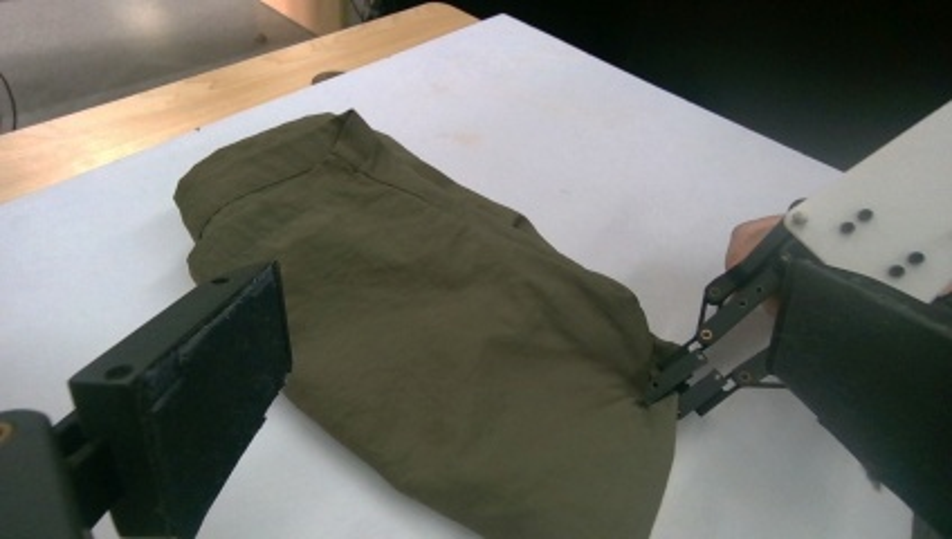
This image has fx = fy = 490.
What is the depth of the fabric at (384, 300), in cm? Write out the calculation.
Physical span ~ 27.8 cm
Endpoints: (195, 168), (661, 492)
Span in pixels = sqrt((661 - 195)**2 + (492 - 168)**2) = 568 px
Depth = focal length * physical span / span in pixels = 490 * 27.8 / 568 = 24.0 cm
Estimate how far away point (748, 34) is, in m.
0.670
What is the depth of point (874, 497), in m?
0.254
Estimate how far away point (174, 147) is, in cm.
34.5
